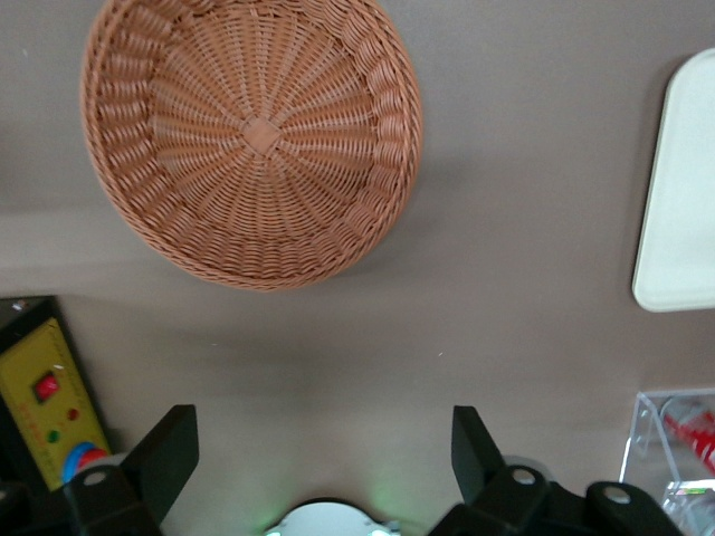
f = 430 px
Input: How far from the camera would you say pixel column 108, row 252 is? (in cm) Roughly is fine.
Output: 48 centimeters
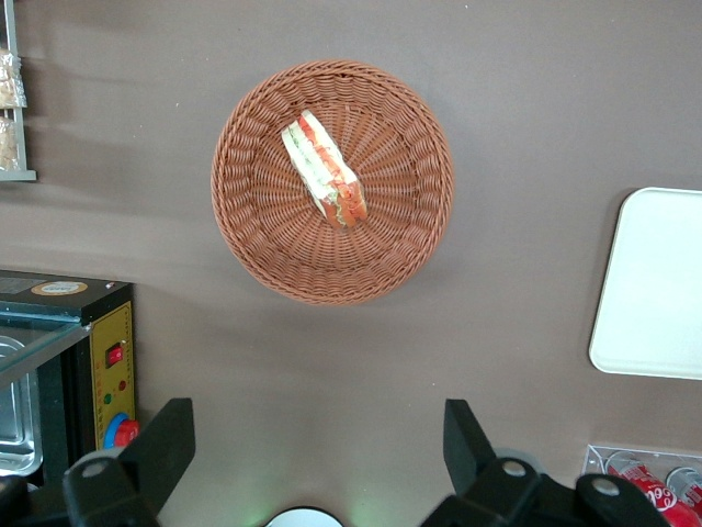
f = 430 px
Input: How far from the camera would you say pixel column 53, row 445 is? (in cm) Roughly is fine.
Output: 51 centimeters
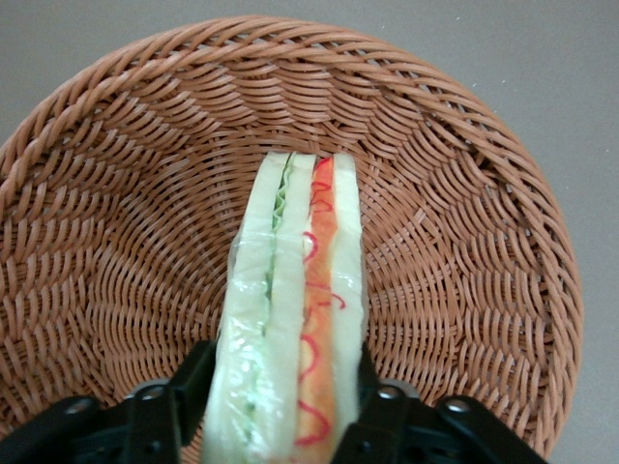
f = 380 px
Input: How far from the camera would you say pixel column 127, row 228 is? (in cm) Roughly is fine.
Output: 21 centimeters
